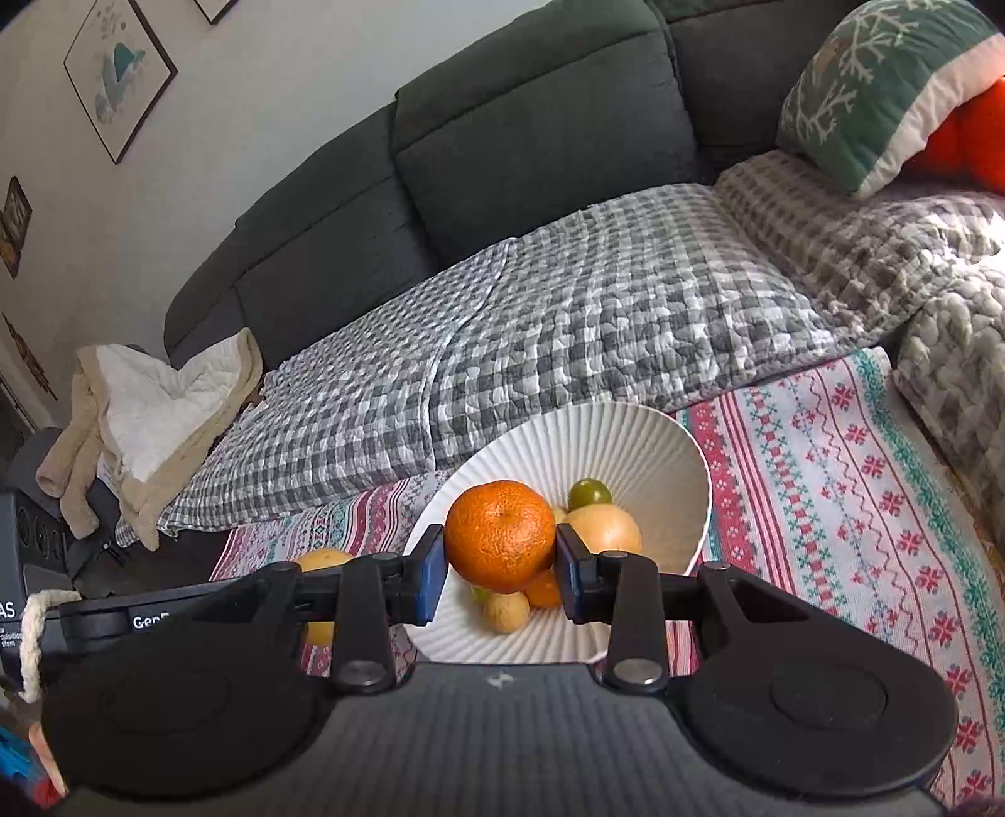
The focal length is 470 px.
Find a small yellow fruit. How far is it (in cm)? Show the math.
Pixel: (506, 613)
Endpoints: (484, 613), (529, 612)
Apparent size = √((529 - 484)² + (613 - 612)²) = 45 px
Real size ≈ 2.4 cm
Distance = focal length · real size / apparent size = 470 · 2.4 / 45 = 25.1 cm
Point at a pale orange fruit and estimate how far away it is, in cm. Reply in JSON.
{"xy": [610, 531], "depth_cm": 22.2}
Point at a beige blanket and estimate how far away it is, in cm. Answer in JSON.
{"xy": [145, 415], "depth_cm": 108.0}
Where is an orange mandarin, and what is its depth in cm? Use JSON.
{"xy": [500, 535], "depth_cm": 12.3}
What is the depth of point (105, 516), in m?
1.07
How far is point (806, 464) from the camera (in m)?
0.24
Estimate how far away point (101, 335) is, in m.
1.54
